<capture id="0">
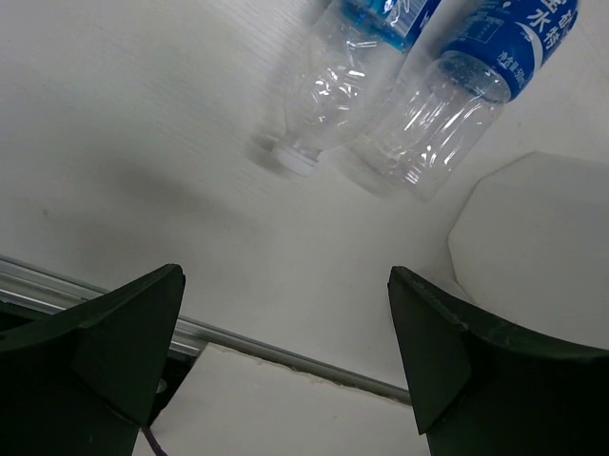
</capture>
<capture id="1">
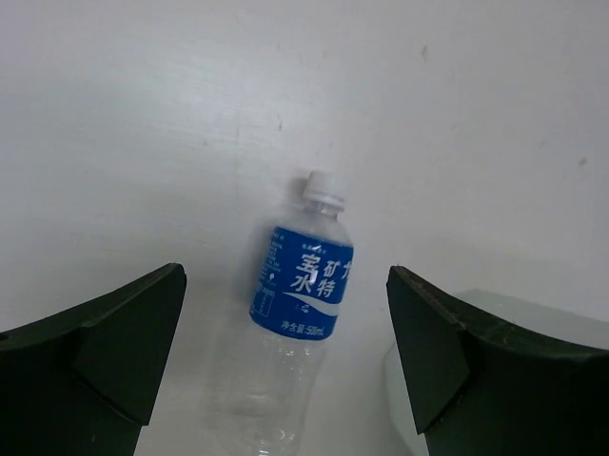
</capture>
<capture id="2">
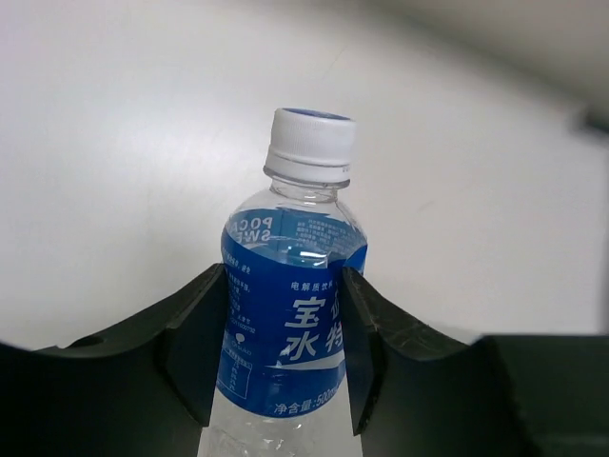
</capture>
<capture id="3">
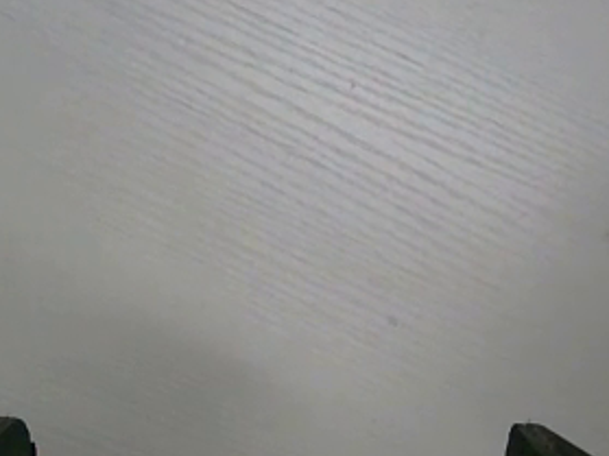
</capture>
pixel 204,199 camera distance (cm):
33.4
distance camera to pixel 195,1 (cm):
33.9
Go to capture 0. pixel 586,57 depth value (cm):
31.8
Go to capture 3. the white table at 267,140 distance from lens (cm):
33.9
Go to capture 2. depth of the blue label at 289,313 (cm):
13.0
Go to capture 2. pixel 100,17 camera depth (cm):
35.1
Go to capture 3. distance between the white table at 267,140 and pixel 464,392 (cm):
12.7
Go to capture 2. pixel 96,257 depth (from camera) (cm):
35.5
